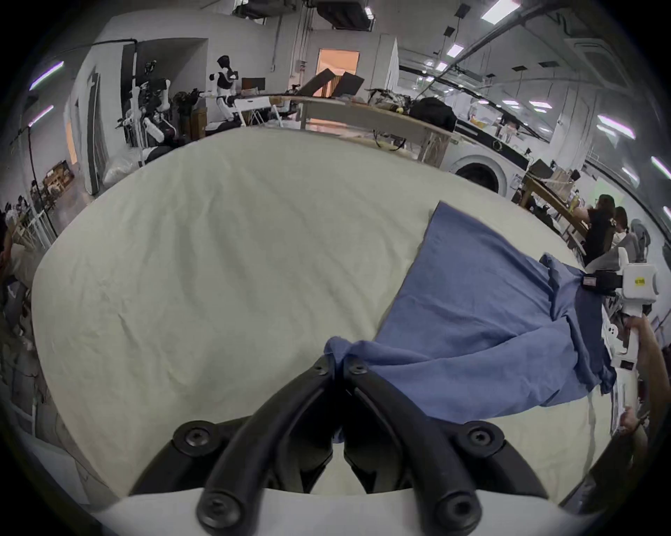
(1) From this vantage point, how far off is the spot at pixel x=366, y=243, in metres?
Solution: 0.253 m
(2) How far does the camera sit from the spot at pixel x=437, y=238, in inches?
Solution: 11.0 in
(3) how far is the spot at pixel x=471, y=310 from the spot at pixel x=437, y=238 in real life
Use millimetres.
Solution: 133 mm
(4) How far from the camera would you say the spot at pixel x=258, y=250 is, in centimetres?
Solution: 21.6 cm
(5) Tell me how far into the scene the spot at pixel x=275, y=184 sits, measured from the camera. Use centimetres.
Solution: 32.5 cm
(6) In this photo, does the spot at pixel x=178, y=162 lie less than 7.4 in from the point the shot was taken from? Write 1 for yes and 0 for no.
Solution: 0
